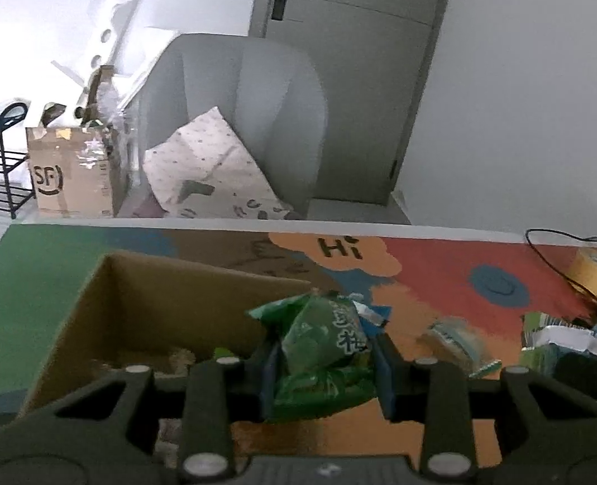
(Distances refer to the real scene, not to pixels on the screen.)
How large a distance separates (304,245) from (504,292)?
0.27m

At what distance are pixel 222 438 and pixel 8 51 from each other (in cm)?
213.5

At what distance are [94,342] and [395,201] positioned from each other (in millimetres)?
2021

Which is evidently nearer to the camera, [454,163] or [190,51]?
[190,51]

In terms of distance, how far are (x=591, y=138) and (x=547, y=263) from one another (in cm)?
62.2

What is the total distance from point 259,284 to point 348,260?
23.2 centimetres

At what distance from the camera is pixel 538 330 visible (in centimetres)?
19.8

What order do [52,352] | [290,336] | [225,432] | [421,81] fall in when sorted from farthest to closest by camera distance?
[421,81] → [52,352] → [290,336] → [225,432]

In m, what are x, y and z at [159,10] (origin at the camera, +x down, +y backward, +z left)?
(-0.997, -1.522, 0.616)

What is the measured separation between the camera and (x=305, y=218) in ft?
3.51

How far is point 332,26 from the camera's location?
1.70 metres

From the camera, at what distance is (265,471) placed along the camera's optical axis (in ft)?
0.19

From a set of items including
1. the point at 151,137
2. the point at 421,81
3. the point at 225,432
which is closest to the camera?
the point at 225,432

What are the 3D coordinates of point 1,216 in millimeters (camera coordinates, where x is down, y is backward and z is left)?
(-123, -1610, 1424)

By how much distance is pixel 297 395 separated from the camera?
130 millimetres

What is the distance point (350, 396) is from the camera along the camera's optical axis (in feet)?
0.43

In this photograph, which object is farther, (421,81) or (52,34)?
(421,81)

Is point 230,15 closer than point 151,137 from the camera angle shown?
No

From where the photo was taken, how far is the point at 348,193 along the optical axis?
7.279 feet

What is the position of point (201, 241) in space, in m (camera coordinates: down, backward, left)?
(-0.001, -0.486, 0.116)

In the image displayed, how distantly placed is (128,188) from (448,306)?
1743 mm

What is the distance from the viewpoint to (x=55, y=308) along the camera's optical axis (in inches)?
13.82

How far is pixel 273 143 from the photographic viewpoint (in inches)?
41.01
